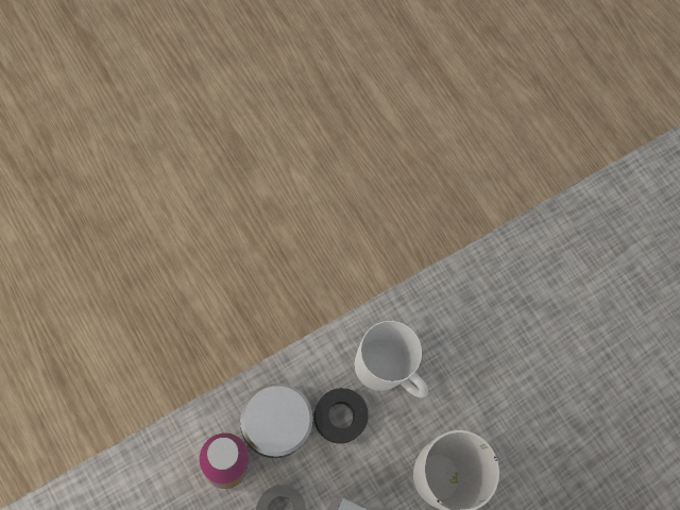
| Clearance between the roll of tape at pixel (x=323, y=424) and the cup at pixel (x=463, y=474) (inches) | 3 |
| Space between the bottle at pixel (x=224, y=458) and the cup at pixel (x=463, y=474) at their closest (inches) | 7 |
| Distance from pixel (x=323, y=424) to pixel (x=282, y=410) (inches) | 2 |
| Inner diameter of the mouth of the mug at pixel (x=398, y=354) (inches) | 3 |
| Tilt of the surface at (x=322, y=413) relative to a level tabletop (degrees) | 1 |
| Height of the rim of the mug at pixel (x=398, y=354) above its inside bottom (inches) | 3 |
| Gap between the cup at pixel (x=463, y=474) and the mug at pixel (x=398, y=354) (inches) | 2 |
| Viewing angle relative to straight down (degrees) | 21 |
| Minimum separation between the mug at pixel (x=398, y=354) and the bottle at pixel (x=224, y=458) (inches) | 6 |
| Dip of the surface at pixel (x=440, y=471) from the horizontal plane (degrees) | 0 |
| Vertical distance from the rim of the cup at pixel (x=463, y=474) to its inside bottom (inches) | 4 |
